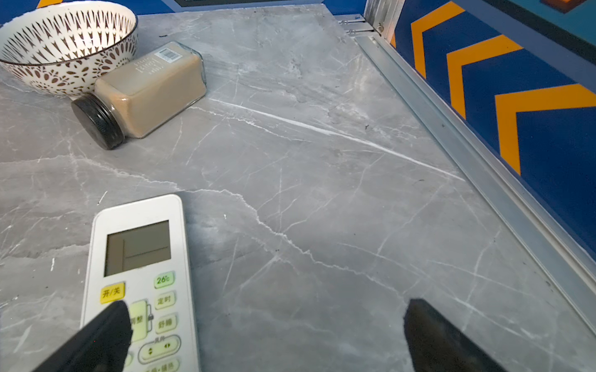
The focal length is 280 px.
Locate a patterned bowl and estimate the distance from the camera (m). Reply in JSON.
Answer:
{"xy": [50, 79], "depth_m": 0.187}

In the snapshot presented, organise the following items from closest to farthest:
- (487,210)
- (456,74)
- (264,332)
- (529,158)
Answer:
1. (264,332)
2. (487,210)
3. (529,158)
4. (456,74)

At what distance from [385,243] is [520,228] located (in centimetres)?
10.5

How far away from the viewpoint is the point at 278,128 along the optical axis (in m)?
0.252

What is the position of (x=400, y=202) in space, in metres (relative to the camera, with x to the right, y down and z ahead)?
(0.075, 0.010, 0.222)

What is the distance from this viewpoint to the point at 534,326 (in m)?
0.185

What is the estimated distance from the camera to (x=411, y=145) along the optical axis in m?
0.259

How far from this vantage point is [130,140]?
22.3cm

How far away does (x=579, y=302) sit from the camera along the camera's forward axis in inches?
7.81

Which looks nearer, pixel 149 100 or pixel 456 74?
pixel 149 100

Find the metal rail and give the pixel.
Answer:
[482, 154]

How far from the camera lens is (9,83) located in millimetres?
246

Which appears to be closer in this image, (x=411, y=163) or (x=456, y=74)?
(x=411, y=163)

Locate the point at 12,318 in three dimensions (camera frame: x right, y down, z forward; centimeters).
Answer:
(-15.8, 6.9, 14.6)

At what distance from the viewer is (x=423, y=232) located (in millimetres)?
210

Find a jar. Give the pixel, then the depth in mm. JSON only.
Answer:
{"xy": [154, 89], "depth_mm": 207}

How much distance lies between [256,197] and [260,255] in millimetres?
43

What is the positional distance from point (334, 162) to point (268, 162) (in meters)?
0.055

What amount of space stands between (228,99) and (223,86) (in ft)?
0.075

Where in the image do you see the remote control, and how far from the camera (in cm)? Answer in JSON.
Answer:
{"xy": [140, 258], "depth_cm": 15.8}

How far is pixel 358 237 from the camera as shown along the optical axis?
20.1 cm
